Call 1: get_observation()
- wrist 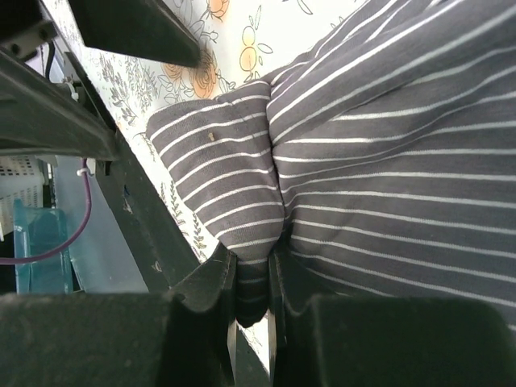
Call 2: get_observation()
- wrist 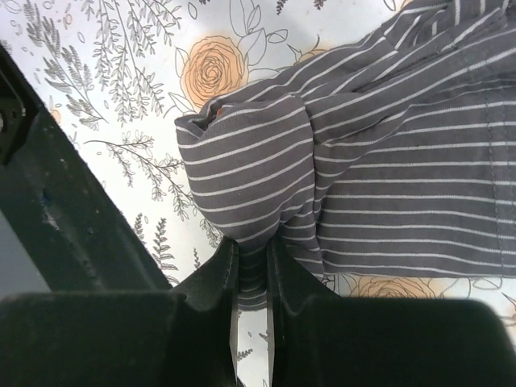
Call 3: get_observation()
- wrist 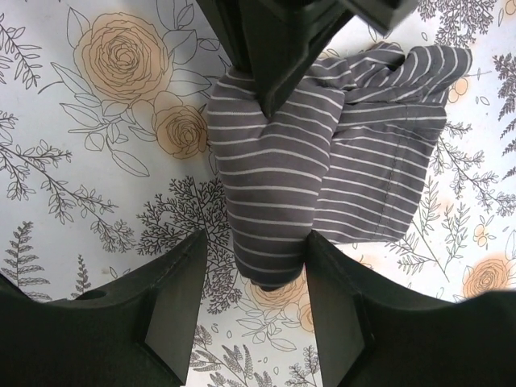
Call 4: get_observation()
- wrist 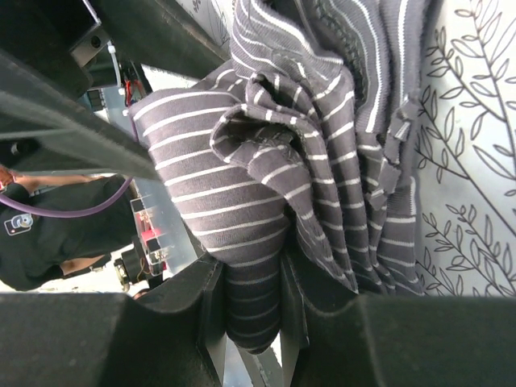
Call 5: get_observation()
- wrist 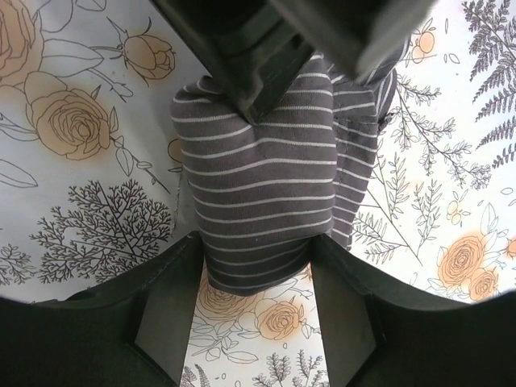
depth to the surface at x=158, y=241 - 0.147 m
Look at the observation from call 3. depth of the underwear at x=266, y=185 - 0.132 m
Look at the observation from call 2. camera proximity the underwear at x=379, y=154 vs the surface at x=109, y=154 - The underwear at x=379, y=154
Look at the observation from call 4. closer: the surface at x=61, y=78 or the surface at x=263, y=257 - The surface at x=263, y=257
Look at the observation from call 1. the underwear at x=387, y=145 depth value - 0.091 m
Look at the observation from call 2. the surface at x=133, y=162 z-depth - 0.203 m
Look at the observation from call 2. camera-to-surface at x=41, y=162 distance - 0.249 m
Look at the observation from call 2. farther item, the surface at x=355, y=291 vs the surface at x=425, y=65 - The surface at x=355, y=291
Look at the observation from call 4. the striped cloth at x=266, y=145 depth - 0.095 m
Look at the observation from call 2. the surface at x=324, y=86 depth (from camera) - 0.128 m
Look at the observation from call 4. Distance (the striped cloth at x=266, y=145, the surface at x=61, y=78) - 0.121 m
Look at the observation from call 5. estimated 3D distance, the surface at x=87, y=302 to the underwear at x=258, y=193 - 0.066 m
